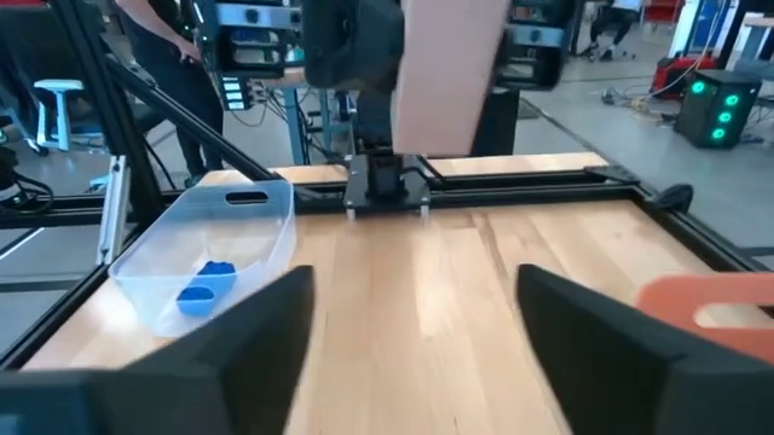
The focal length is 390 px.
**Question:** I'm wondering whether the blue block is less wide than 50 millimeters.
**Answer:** Yes.

